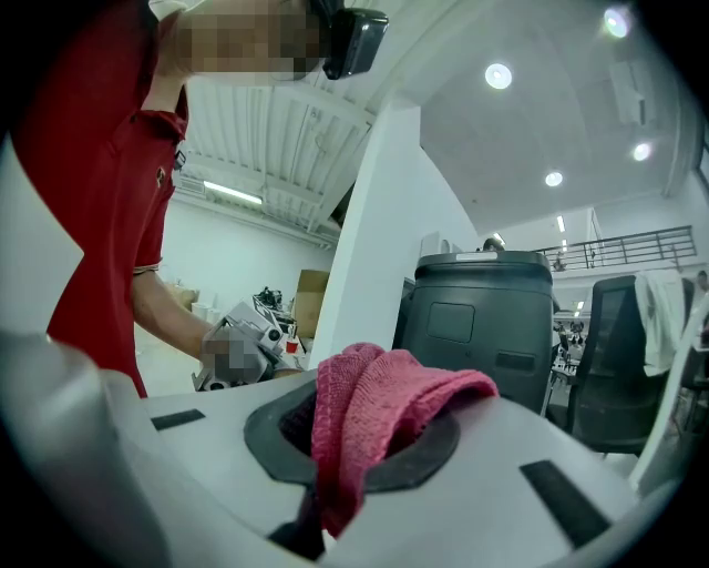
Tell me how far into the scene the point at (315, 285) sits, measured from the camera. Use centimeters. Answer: Approximately 159.9 cm.
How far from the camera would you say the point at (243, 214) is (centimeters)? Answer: Its depth is about 322.7 cm.
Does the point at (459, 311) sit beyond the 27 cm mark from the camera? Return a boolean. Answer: True
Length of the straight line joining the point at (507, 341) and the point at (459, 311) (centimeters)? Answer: Around 17.8 cm, point to point.
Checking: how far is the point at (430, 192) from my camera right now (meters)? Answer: It's about 2.214 m away.
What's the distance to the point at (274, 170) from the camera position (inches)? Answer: 88.9 in.
